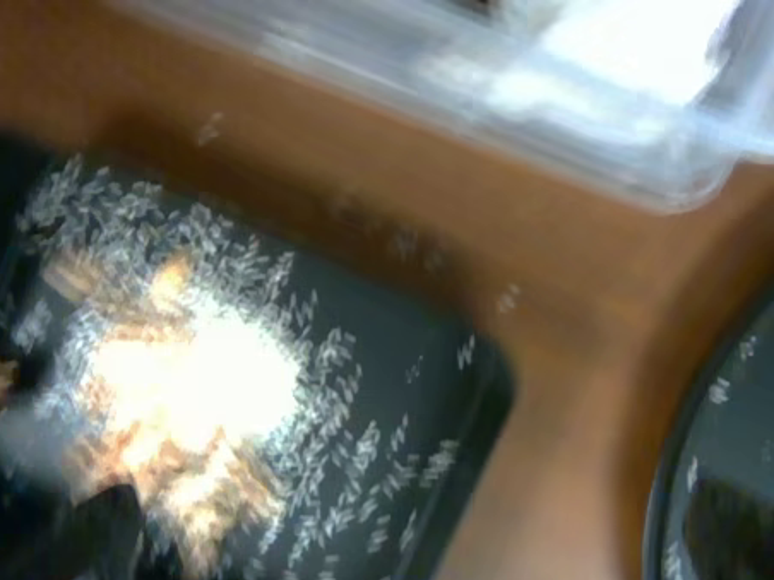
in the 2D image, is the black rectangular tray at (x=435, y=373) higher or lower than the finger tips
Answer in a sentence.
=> In the 2D image, the black rectangular tray at (x=435, y=373) appears higher than the finger tips.
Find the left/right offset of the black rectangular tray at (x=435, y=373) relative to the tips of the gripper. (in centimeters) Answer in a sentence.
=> The left-right offset of the black rectangular tray with respect to the end effector is 0.8 cm to the right.
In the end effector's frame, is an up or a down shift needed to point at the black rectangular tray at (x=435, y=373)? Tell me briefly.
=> It's down in the gripper's frame.
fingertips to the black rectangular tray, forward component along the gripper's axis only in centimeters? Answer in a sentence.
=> Moving straight along its axis, the tool tip reaches the level of the black rectangular tray after 15.6 cm.
